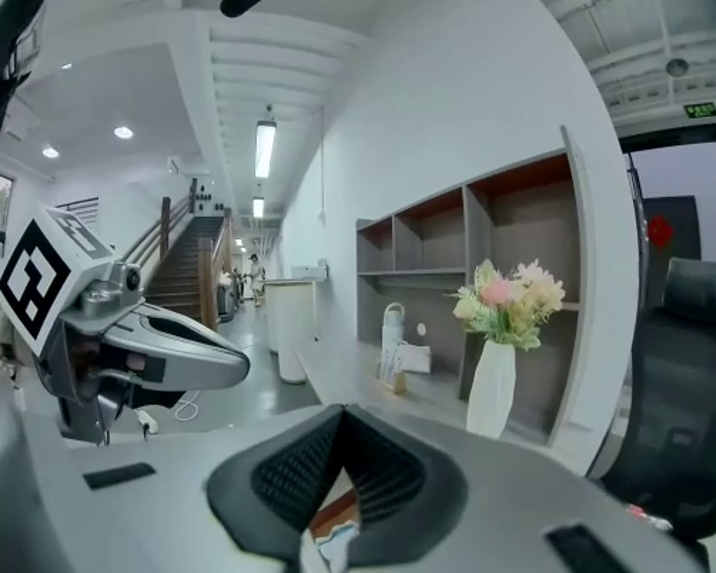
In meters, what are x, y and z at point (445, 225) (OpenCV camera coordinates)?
(0.297, -0.207, 0.701)

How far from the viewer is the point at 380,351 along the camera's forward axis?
910 mm

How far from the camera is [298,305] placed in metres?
1.43

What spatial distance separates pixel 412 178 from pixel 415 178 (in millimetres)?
20

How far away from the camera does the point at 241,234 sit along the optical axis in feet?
14.30

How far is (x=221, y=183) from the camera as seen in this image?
307.6 cm

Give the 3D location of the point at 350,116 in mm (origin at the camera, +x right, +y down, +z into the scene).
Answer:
(-41, -1243, 1359)

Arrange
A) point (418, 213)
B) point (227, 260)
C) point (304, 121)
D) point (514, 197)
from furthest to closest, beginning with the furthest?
1. point (227, 260)
2. point (304, 121)
3. point (418, 213)
4. point (514, 197)

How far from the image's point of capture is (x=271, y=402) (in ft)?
3.87

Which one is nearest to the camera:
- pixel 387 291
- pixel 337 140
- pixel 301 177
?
pixel 387 291

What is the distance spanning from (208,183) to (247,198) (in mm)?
2213

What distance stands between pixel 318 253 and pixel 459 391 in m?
1.78

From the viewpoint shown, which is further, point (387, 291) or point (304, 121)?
point (304, 121)

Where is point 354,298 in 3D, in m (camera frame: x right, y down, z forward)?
(-0.022, 0.078, 1.385)

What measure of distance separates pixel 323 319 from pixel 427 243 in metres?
1.42

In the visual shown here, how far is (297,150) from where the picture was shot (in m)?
2.73

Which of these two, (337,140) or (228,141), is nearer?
(337,140)

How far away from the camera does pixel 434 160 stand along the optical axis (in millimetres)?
724

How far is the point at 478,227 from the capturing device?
0.50m

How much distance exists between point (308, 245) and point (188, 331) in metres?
2.31

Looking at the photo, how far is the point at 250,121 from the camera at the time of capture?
6.680 ft

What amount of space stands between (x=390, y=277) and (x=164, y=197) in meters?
5.29

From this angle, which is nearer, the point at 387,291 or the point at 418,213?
the point at 418,213
